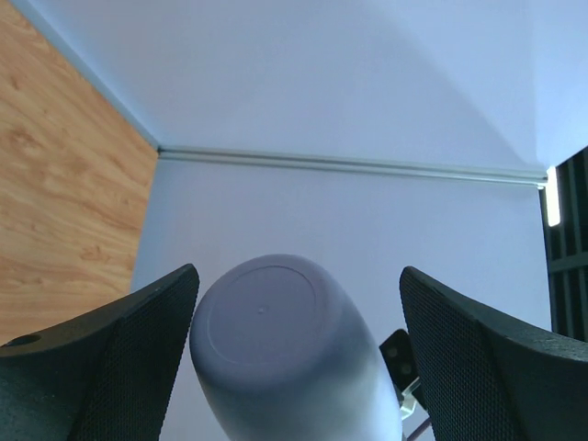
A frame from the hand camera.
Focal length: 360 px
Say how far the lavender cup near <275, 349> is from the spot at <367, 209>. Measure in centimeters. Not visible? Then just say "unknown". 77.6cm
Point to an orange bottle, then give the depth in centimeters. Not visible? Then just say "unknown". unknown
